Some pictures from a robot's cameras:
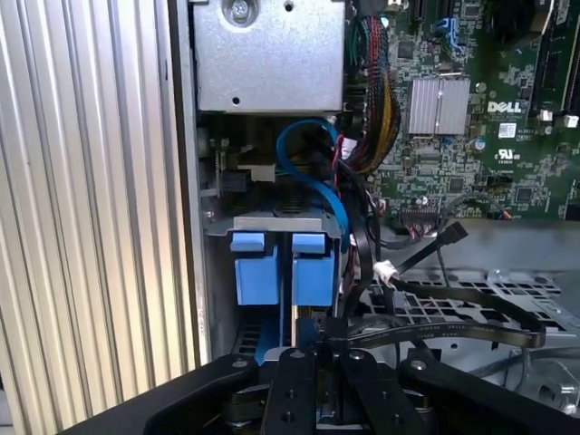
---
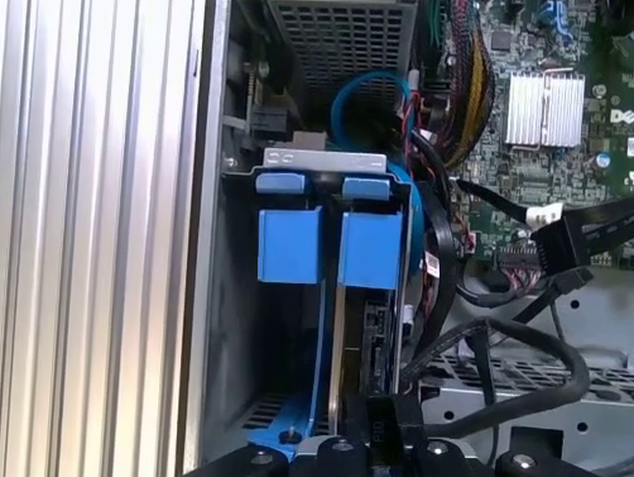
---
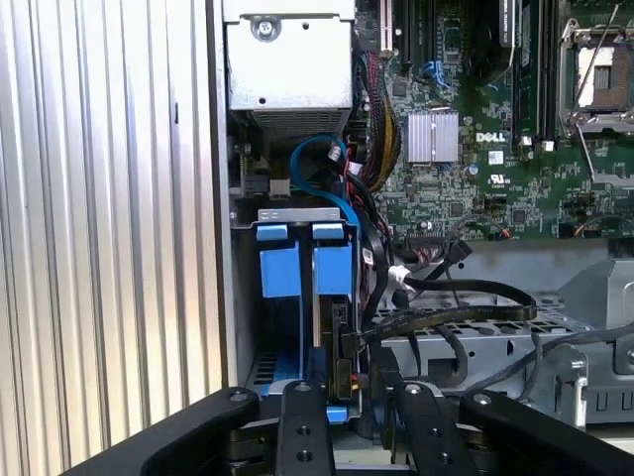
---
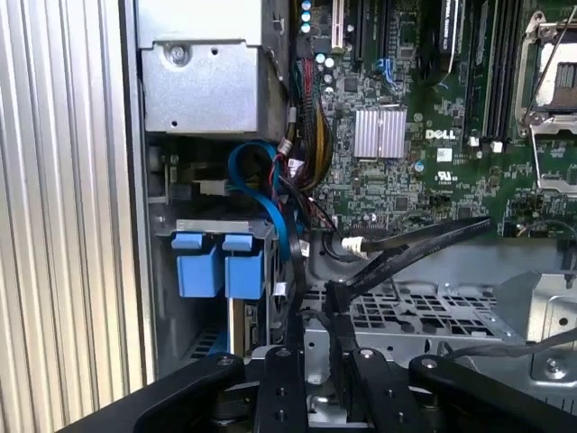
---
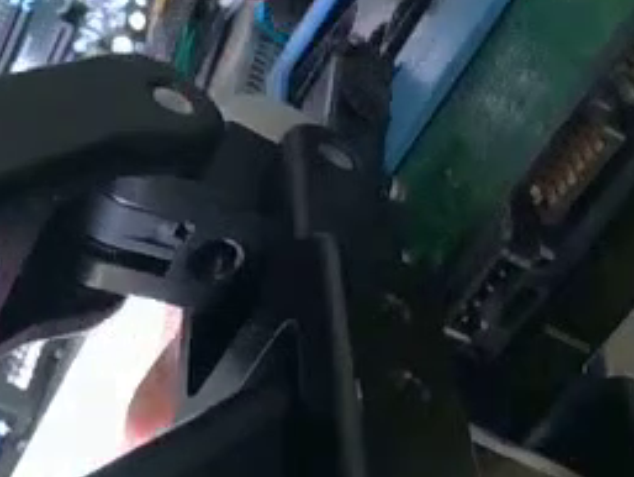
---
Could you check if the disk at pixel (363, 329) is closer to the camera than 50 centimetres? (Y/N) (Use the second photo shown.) Y
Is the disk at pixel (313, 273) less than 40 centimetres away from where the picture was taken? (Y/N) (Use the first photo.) Y
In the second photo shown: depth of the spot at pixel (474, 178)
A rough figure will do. 31 centimetres
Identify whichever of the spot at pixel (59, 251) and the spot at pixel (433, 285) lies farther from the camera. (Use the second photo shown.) the spot at pixel (59, 251)
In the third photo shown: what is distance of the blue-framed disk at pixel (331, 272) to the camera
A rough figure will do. 21 centimetres
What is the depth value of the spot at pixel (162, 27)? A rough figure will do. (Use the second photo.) 36 centimetres
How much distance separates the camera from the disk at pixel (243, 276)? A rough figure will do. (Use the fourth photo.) 21 centimetres
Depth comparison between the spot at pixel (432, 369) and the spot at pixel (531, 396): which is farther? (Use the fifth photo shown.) the spot at pixel (531, 396)
